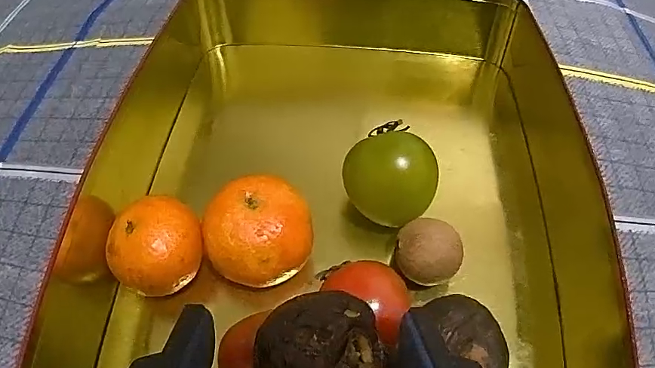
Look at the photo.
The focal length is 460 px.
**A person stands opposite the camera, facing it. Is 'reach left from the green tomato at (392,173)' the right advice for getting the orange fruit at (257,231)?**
no

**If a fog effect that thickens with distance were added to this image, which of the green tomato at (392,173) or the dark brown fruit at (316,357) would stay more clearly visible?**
the dark brown fruit

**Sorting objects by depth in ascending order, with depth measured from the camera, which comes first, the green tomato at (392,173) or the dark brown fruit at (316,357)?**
the dark brown fruit

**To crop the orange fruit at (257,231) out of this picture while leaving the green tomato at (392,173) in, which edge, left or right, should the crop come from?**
left

